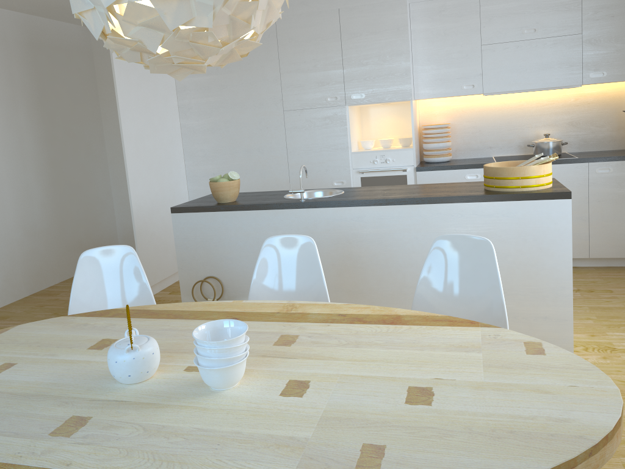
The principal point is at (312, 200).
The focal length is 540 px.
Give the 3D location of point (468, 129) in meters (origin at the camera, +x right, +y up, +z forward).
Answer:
(1.51, 0.69, 5.23)

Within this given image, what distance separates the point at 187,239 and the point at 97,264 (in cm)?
90

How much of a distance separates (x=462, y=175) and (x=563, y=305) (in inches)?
76.7

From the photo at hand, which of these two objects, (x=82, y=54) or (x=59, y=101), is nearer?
(x=59, y=101)

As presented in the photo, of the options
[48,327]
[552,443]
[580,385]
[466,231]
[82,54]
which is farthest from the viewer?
[82,54]

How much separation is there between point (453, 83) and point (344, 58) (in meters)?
1.00

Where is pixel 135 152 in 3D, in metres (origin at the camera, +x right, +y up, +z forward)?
(-1.53, 0.41, 4.66)

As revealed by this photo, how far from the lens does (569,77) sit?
15.0 ft

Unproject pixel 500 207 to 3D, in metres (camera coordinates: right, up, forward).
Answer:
(1.04, -0.04, 2.97)

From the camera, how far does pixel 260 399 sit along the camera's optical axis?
4.60ft

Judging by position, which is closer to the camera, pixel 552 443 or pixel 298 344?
pixel 552 443

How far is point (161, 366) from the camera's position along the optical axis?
165 cm

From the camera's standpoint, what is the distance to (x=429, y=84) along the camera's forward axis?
4886mm

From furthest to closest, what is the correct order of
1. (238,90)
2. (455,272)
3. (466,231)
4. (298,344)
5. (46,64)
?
(46,64) > (238,90) > (466,231) > (455,272) > (298,344)

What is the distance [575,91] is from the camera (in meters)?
4.92

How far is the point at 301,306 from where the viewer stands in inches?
82.2

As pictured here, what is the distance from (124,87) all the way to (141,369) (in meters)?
3.52

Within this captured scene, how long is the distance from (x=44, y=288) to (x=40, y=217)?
2.32ft

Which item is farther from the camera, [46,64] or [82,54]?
[82,54]

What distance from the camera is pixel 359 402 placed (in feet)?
4.41

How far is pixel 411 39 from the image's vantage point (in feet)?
15.9

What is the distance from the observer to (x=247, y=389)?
146cm

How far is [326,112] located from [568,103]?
2224 millimetres
